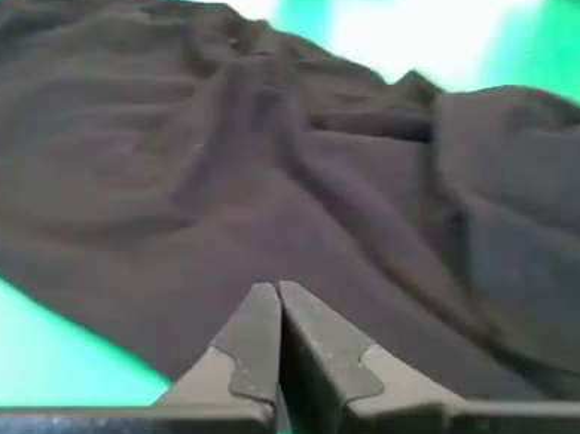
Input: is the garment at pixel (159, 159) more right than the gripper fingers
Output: no
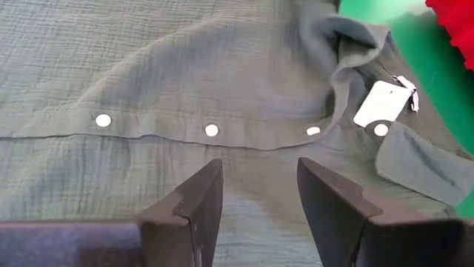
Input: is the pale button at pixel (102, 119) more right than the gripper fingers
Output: no
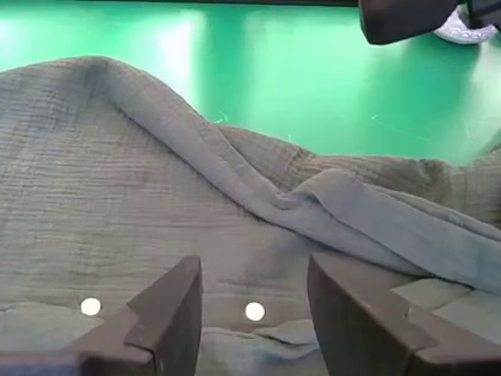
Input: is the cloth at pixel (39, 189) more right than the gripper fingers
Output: no
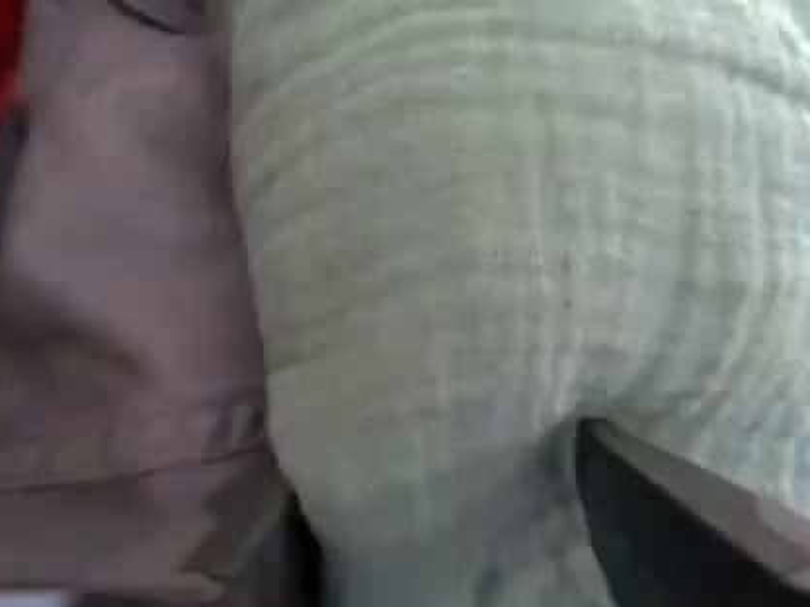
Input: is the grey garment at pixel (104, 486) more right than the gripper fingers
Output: no
